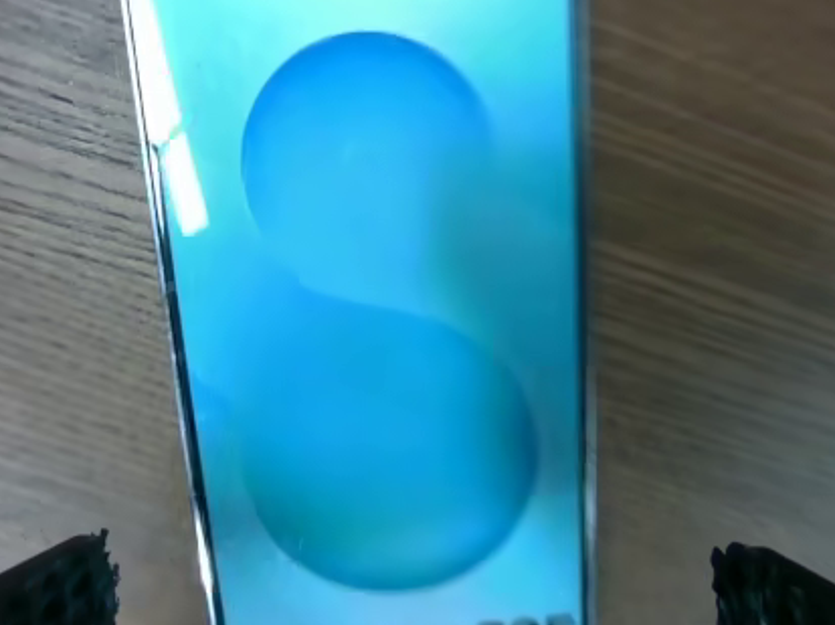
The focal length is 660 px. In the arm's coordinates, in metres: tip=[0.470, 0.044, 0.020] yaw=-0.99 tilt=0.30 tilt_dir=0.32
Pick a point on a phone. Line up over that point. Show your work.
Phone: pixel (379, 342)
Spot straight below the gripper: (414, 514)
Offset right in the image ≈ -0.006 m
Offset up in the image ≈ 0.030 m
Image right, in the arm's axes = (cos(yaw), sin(yaw)) = (cos(-0.99), sin(-0.99)) = (0.549, -0.836)
Image up, in the arm's axes = (-sin(yaw), cos(yaw)) = (0.836, 0.549)
Move = offset right × image right + offset up × image up = -0.006 × (0.549, -0.836) + 0.030 × (0.836, 0.549) = (0.022, 0.021) m
Target = tip + move = (0.470, 0.044) + (0.022, 0.021) = (0.492, 0.065) m
Length of the move = √(0.022² + 0.021²) = 0.030 m
Already lined up (within 0.02 m)? 0.030 ≥ 0.02, so no
